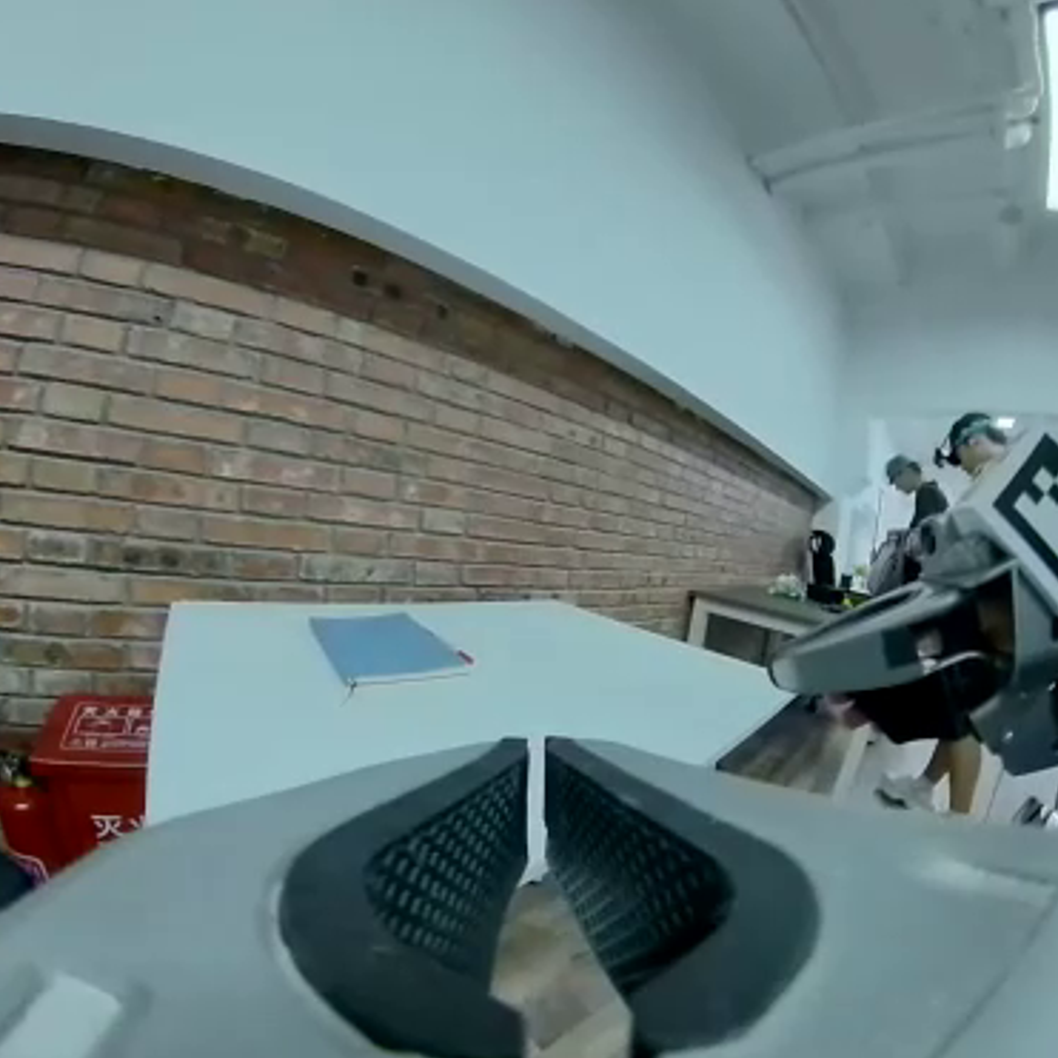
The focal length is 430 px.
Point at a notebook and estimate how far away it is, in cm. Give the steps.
Location: (394, 651)
Endpoints: (322, 653), (448, 644)
Span in pixels = √((448 − 322)² + (653 − 644)²) = 126 px
True span ≈ 16.1 cm
Depth = focal length × true span / span in pixels = 430 × 16.1 / 126 = 54.9 cm
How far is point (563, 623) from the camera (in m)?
0.849
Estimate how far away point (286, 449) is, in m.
0.729
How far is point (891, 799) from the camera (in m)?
1.427
